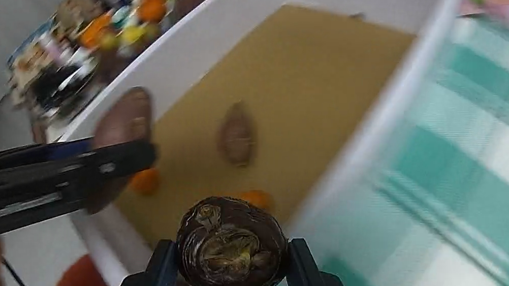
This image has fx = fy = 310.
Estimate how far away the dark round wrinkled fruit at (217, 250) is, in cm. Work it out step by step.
True size: about 4.1 cm
Opposite edges: (178, 252), (287, 247)
Size in the image = sqrt((287 - 178)^2 + (252 - 247)^2) = 109 px
Distance from the camera = focal length * true size / size in the image = 310 * 4.1 / 109 = 11.7 cm
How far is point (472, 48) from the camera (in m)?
0.320
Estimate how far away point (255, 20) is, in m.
0.469
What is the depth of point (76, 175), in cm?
12.2
